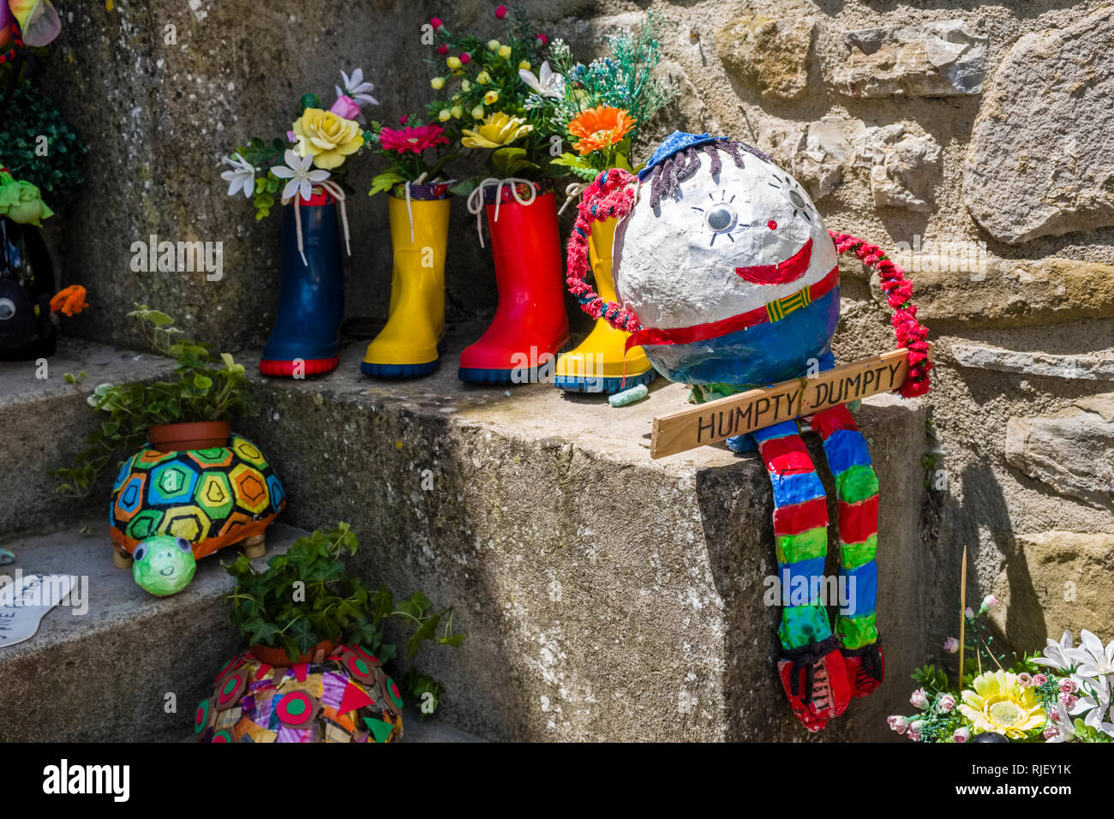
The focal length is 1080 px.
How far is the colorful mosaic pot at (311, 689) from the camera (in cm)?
187.6
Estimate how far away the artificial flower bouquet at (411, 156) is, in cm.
227.7
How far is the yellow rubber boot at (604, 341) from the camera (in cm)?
204.9
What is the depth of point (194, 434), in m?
2.109
